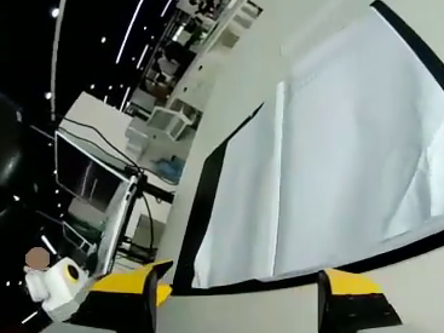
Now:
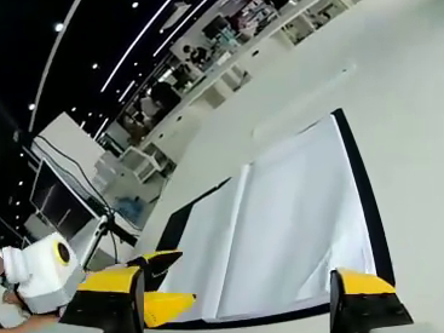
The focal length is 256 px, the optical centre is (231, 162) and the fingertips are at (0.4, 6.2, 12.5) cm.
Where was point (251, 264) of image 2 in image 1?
[311, 200]
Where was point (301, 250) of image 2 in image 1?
[381, 166]
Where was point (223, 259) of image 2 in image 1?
[272, 200]
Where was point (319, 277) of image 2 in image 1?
[417, 199]
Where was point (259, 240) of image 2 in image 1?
[315, 162]
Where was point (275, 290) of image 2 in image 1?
[352, 228]
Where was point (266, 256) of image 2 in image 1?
[331, 184]
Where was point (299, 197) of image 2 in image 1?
[358, 100]
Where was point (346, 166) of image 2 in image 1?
[408, 52]
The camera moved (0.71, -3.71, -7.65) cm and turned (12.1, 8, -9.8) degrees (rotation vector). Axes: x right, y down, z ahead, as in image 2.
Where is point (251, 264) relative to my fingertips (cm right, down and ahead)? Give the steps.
Match in image 1: (311, 200)
Lens distortion: too large to triangulate
Depth ≈ 28.6 cm
Right of the camera ≈ 2.3 cm
Down from the camera ≈ 12.1 cm
From the fingertips = (right, down, depth) − fingertips = (2.3, 12.1, 28.6) − (0.4, 6.2, 12.5) = (1.9, 5.9, 16.1) cm
If I closed now, would that point be between the fingertips? no
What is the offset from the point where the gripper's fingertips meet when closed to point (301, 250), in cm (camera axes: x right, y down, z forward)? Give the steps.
Match in image 1: (381, 166)
Lens distortion: too large to triangulate
Depth ≈ 24.6 cm
Right of the camera ≈ 7.2 cm
Down from the camera ≈ 9.0 cm
From the fingertips = (right, down, depth) − fingertips = (7.2, 9.0, 24.6) − (0.4, 6.2, 12.5) = (6.8, 2.8, 12.1) cm
If I closed now, would that point be between the fingertips? no
